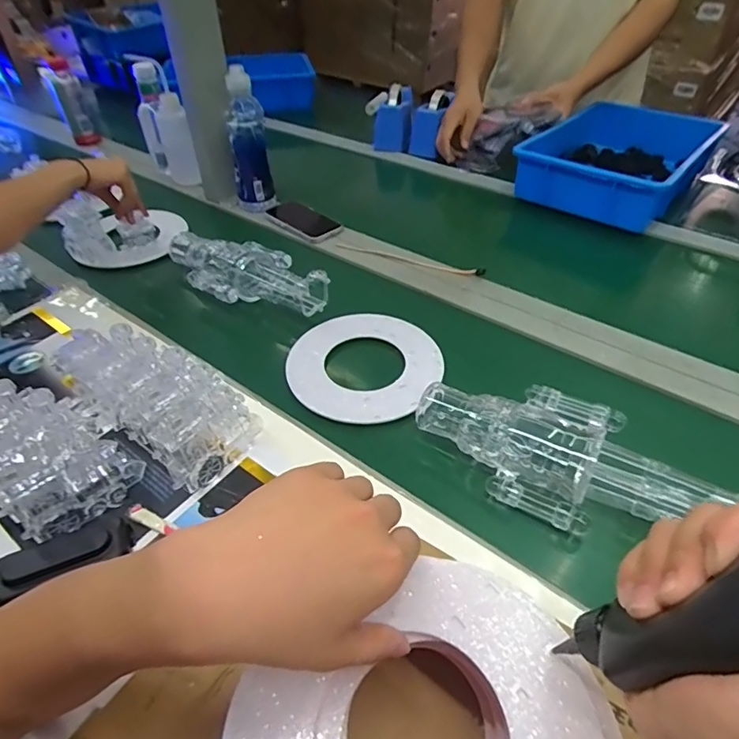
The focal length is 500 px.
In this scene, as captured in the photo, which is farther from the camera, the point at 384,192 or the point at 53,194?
the point at 384,192

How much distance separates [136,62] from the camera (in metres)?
0.971

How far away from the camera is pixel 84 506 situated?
1.503 ft

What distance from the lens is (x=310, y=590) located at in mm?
229

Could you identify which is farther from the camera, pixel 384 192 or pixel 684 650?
pixel 384 192

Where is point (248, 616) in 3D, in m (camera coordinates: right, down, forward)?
(-0.052, 0.106, 0.214)

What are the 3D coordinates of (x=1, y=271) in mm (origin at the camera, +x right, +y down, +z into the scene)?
(-548, -146, 741)

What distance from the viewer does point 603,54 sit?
1.019 meters

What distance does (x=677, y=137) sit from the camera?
109.8 cm

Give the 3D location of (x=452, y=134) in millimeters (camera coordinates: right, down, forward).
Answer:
(178, -507, 1075)

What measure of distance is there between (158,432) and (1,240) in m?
0.293

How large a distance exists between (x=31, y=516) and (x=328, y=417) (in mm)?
297

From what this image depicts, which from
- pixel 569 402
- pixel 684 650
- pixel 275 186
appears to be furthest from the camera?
pixel 275 186

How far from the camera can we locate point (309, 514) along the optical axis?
0.247 metres

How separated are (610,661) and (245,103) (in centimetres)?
87.9

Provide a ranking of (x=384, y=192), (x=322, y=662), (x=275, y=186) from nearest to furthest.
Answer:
(x=322, y=662) < (x=275, y=186) < (x=384, y=192)

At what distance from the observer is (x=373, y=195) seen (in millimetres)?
1316

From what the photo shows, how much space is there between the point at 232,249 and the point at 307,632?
62.5 cm

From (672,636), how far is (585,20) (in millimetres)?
1256

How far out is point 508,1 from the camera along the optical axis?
111.2 cm

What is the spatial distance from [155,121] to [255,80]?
36.7 centimetres

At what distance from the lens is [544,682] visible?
0.912 ft

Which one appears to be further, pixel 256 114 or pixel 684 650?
pixel 256 114
